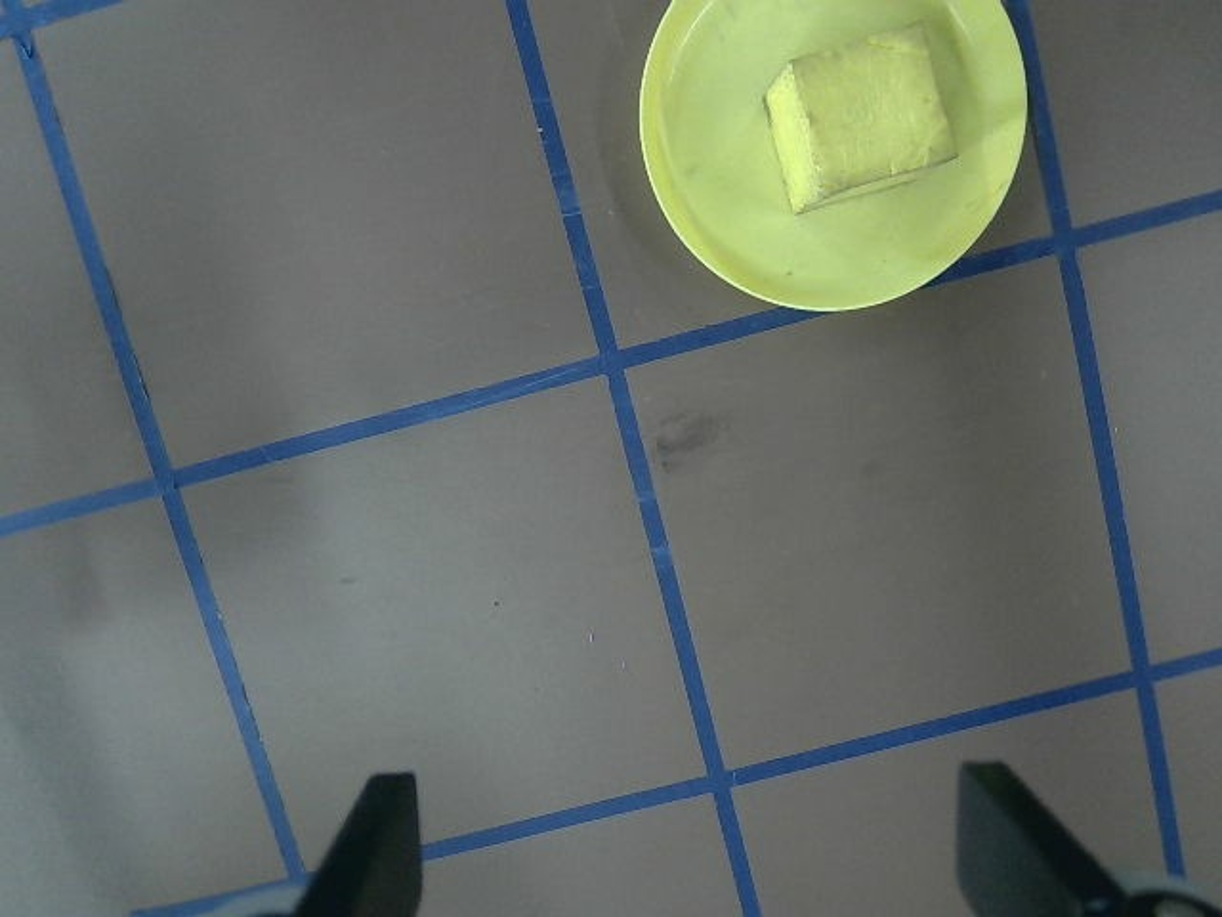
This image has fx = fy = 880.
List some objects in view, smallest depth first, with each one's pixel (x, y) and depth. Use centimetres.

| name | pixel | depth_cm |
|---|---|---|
| yellow sponge block | [865, 115] | 37.7 |
| yellow plate | [711, 163] | 43.7 |

